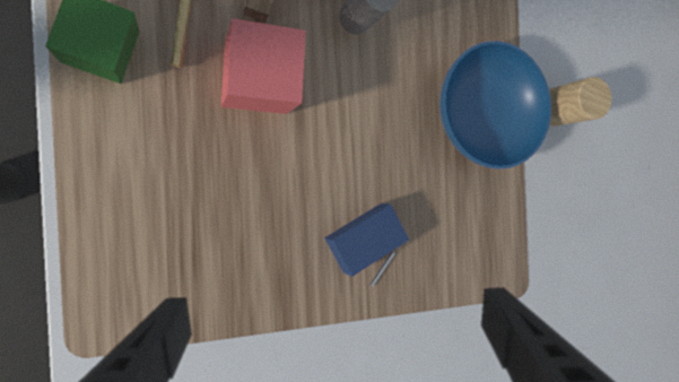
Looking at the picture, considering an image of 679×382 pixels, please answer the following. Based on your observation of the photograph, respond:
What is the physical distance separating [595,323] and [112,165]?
523 mm

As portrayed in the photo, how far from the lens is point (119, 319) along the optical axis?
0.387m

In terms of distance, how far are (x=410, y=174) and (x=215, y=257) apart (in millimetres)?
198

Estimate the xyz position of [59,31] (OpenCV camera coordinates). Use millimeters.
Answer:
(-195, -111, 333)

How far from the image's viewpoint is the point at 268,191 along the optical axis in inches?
16.74

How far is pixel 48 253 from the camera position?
372 millimetres

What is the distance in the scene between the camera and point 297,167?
1.423 ft

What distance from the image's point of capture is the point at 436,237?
0.478 m

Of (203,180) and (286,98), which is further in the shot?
(203,180)

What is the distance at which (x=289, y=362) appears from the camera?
43.2cm

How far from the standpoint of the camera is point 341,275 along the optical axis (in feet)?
1.466

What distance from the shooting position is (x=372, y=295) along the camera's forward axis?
0.456 metres

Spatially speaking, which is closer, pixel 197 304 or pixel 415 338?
pixel 197 304

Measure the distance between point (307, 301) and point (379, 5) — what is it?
0.262 metres

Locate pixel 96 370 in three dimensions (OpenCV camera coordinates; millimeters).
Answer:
(-53, 39, 104)

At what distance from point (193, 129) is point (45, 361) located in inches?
38.48

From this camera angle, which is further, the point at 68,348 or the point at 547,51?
the point at 547,51
